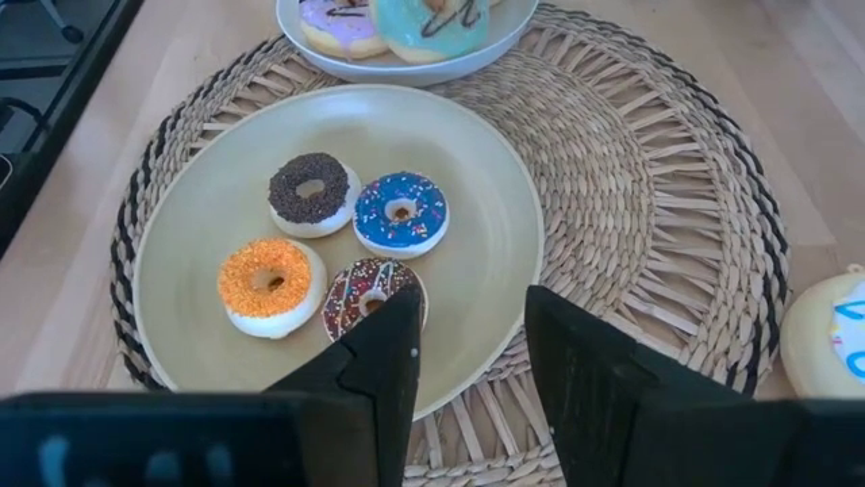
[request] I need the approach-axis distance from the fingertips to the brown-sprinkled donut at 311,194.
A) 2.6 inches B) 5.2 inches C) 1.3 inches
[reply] B
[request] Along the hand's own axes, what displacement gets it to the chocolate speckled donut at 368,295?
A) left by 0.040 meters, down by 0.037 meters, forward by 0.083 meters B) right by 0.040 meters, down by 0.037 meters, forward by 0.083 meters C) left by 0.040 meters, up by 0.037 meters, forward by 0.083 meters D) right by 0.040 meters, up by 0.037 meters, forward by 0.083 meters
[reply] A
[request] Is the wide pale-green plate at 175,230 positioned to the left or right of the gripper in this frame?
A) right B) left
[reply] B
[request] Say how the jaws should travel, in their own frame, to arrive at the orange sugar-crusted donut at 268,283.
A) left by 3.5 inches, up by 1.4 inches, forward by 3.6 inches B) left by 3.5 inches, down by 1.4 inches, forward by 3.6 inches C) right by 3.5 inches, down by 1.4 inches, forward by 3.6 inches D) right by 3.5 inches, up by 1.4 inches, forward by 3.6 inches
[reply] B
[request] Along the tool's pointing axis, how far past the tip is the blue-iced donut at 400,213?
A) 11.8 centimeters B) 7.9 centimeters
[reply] A
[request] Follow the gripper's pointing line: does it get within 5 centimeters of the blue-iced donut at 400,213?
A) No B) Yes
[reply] B
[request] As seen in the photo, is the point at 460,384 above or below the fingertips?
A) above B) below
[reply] B
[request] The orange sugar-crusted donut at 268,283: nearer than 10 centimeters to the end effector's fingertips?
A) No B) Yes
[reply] A
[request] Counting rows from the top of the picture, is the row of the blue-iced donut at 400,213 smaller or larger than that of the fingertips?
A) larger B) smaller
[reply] B
